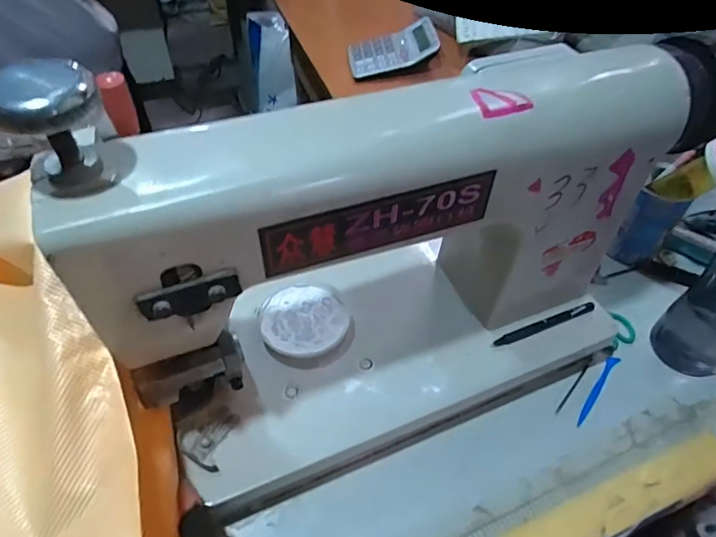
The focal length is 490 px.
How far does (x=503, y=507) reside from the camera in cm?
43.7

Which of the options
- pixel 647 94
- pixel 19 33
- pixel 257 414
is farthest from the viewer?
pixel 19 33

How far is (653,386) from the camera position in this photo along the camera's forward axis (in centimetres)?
52.8

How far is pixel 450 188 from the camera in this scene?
32.8 cm

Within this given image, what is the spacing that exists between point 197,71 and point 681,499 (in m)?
2.175

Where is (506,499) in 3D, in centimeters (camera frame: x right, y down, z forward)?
(13.5, 21.1, 44.2)

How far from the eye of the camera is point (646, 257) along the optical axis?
62.0 cm

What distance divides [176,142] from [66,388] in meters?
0.165

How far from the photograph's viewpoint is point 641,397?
0.521 metres

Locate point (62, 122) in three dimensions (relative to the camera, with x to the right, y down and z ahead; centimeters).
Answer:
(-13.7, -6.8, 22.9)

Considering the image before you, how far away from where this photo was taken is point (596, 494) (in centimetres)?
44.3

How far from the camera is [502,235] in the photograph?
429mm

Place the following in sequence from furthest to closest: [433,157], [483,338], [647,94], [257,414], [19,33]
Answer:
[19,33]
[483,338]
[257,414]
[647,94]
[433,157]

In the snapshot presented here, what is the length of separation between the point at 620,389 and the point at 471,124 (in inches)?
14.61

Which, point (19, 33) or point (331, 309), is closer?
point (331, 309)

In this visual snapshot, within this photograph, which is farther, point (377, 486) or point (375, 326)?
point (375, 326)

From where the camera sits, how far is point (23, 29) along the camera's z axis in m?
1.080

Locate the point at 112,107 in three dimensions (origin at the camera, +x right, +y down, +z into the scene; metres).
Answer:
(-0.158, -0.103, 0.316)

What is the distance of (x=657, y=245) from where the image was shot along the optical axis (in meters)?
0.609

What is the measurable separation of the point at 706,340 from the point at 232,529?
0.509 metres

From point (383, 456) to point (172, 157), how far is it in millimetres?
326

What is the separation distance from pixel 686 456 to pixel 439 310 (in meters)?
0.267

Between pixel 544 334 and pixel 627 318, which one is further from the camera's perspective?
pixel 627 318
